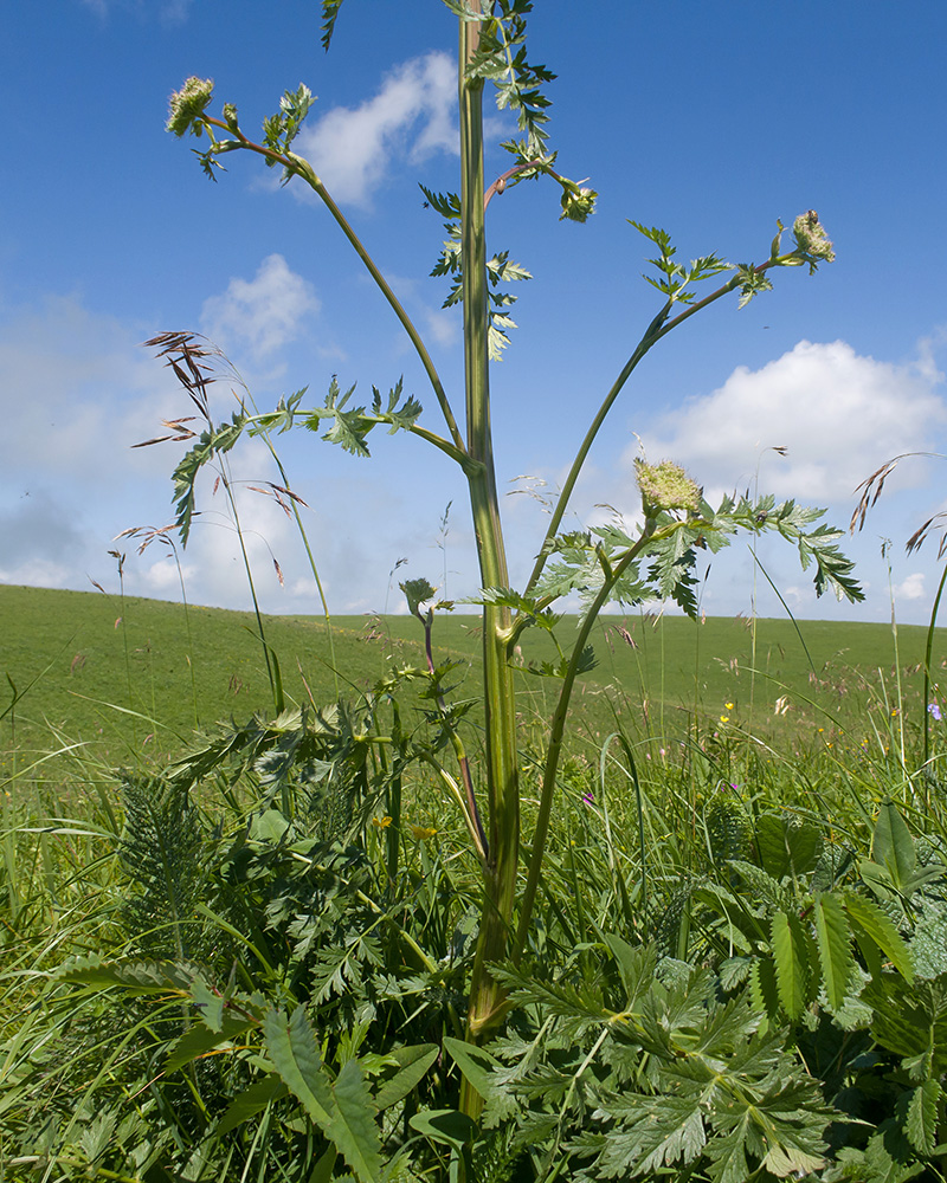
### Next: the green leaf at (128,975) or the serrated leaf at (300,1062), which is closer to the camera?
The serrated leaf

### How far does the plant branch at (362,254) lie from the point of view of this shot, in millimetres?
583 mm

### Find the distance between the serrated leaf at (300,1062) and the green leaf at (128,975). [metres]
0.12 m

